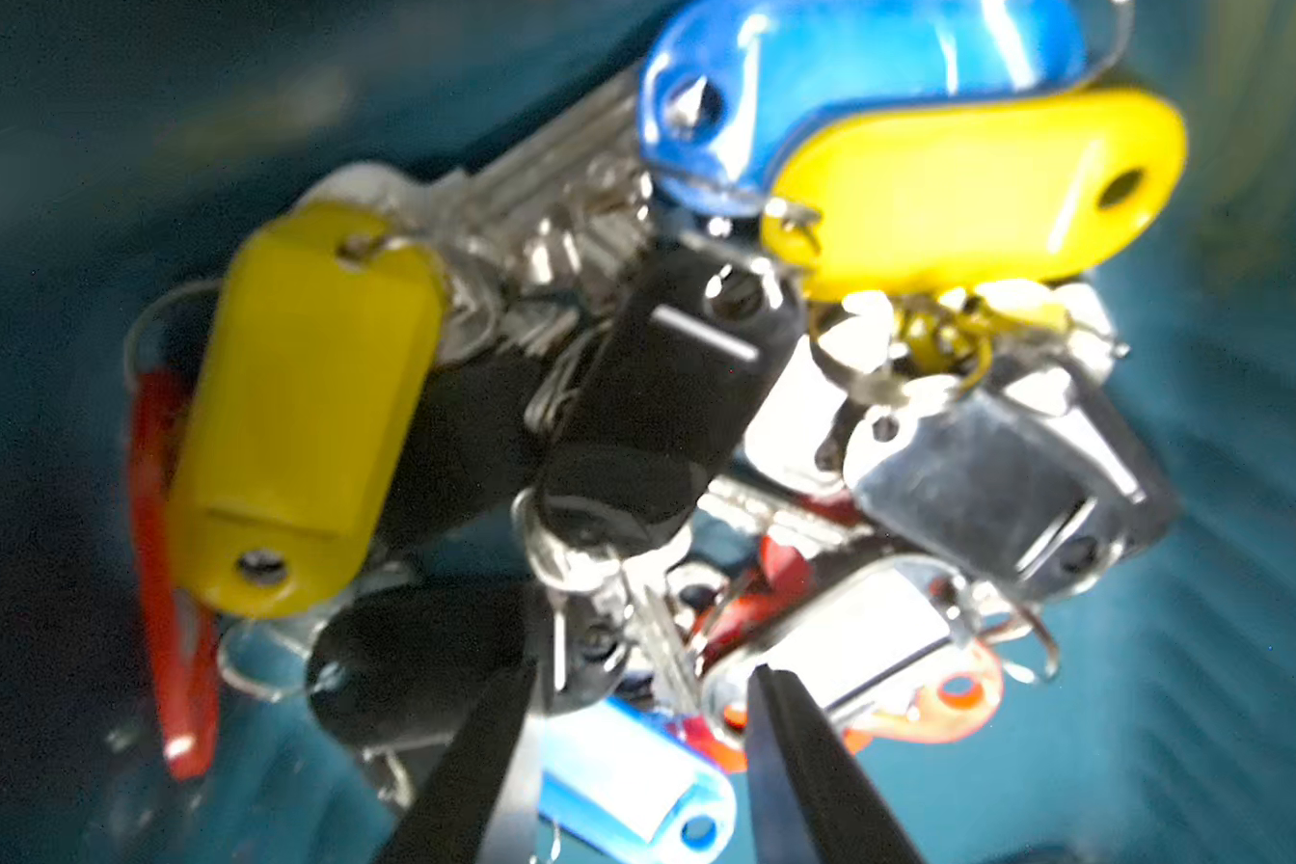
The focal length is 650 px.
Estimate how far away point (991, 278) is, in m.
0.075
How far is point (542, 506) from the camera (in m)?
0.081
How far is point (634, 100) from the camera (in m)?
0.067
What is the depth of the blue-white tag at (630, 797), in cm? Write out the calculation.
Real span ≈ 2.3 cm
Opposite edges: (599, 851), (670, 730)
Span in the image = √((670 - 599)² + (851 - 730)²) = 140 px
Depth = focal length · real span / span in the image = 650 · 2.3 / 140 = 10.7 cm
